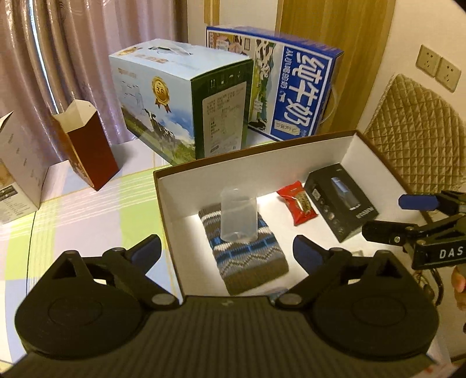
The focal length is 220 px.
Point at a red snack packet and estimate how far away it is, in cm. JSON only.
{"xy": [296, 201], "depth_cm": 33.9}
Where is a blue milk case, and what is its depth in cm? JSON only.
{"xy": [288, 93], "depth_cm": 37.9}
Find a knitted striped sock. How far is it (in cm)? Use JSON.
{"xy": [244, 256], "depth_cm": 27.8}
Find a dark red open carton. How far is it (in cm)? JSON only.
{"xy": [87, 145], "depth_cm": 30.5}
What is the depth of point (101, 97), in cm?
103.9
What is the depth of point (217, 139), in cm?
34.5
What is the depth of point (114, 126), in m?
1.200
